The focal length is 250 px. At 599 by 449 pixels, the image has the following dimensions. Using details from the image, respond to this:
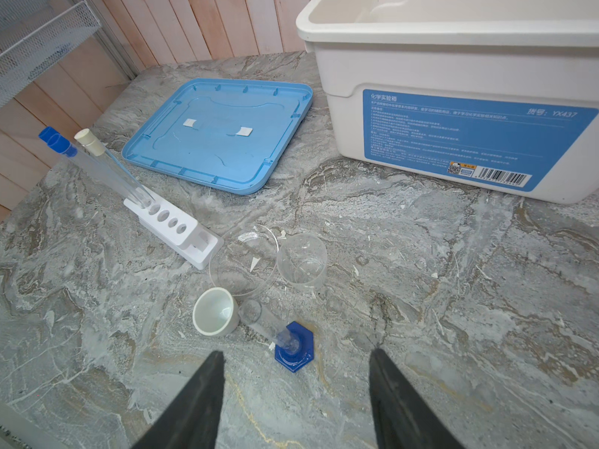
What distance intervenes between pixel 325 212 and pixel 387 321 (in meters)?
0.14

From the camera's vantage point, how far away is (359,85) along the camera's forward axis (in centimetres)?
25.6

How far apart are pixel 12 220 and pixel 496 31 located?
2.513 ft

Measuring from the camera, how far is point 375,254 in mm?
289

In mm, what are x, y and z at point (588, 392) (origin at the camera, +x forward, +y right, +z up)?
(200, 223, -121)

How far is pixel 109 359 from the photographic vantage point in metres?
0.29

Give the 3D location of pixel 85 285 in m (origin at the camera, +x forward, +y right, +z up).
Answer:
(0.356, -0.308, -0.082)

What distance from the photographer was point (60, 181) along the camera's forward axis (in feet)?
1.66

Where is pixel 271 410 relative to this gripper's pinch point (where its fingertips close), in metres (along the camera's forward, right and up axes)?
(0.141, -0.023, -0.113)

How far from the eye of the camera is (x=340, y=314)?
0.868 ft

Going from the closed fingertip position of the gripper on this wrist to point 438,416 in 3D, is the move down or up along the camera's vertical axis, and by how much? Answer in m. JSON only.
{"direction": "down", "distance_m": 0.099}

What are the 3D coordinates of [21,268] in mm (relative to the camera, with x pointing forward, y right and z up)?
(402, -455, -67)

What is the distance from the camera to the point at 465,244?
274 millimetres

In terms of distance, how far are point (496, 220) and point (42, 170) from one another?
90.0 cm

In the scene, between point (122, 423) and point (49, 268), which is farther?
point (49, 268)

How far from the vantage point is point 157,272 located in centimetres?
34.0

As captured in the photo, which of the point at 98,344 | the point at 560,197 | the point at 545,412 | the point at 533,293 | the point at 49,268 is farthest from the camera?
the point at 49,268

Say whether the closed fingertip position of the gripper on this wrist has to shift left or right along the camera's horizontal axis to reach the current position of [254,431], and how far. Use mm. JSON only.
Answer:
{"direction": "left", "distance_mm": 39}

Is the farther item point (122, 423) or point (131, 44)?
point (131, 44)

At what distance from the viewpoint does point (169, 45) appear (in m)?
0.64

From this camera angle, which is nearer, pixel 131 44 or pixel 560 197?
pixel 560 197

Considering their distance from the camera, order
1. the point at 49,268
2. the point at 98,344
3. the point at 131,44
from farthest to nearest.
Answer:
the point at 131,44
the point at 49,268
the point at 98,344

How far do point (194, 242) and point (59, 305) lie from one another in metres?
0.23

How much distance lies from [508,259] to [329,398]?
0.22m

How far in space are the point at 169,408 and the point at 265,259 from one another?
248mm

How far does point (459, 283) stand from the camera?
0.26 metres

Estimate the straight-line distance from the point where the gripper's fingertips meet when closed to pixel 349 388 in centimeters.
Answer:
17.1
